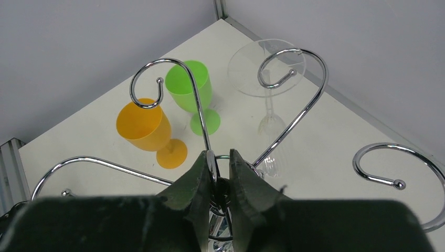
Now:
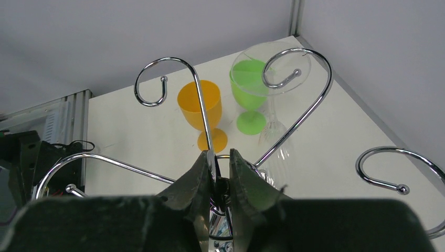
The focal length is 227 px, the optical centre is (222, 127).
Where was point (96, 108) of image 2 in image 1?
[32, 154]
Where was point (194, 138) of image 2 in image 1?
[152, 158]
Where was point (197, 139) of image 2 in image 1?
[155, 159]
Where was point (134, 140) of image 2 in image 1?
[88, 178]
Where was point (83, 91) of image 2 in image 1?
[8, 142]
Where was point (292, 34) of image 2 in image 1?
[220, 17]
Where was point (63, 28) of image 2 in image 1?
out of view
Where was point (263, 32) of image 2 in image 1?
[191, 22]
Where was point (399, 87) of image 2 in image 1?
[332, 50]
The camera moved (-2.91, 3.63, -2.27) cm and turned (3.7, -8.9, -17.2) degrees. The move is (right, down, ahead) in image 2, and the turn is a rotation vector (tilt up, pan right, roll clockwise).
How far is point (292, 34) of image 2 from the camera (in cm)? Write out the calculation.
Same point in image 1: (220, 17)
Lens distortion: small
With the camera's turn undone = (220, 17) rotated by (-3.7, 8.9, 17.2) degrees = (285, 42)
Shift in y = 42 - 34 = 8 px, too small to triangulate
Depth: about 80.0 cm
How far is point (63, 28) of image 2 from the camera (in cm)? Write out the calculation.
Same point in image 1: out of view, so can't triangulate
Depth: about 57.7 cm
